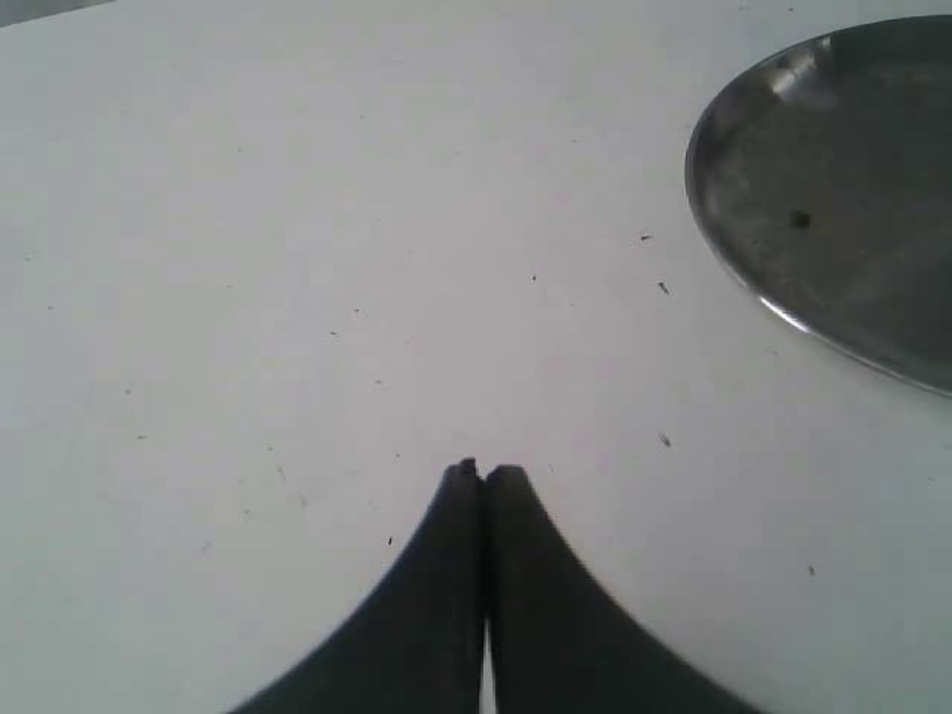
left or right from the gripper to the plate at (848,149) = right
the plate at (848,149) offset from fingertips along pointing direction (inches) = 9.4
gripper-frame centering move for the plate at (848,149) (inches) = right: 6.6, then up: 1.1
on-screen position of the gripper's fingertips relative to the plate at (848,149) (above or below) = below
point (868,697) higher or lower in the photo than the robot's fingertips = lower
